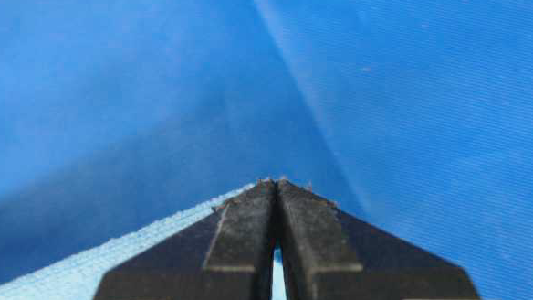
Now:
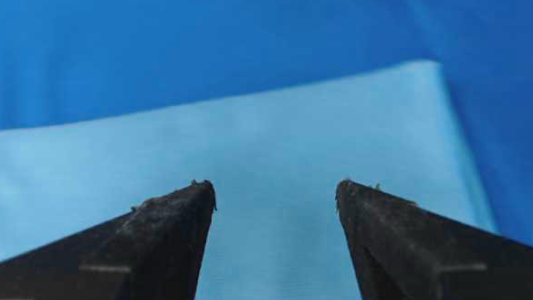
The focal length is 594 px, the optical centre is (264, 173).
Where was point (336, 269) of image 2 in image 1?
out of view
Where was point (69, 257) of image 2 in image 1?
on the gripper
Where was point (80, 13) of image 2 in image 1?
out of view
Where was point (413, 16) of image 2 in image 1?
[255, 31]
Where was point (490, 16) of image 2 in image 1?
[367, 17]
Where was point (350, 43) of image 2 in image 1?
[167, 95]
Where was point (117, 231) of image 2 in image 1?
on the gripper
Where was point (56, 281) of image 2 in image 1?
on the gripper
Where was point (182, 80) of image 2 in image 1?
out of view
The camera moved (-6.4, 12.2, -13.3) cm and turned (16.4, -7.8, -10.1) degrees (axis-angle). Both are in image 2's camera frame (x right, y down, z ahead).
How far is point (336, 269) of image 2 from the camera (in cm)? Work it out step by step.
Match in image 1: out of view, so can't triangulate
Estimated depth ≈ 30.9 cm
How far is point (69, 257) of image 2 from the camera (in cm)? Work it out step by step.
Match in image 1: it moves with the camera, so can't triangulate
Estimated depth ≈ 9.2 cm
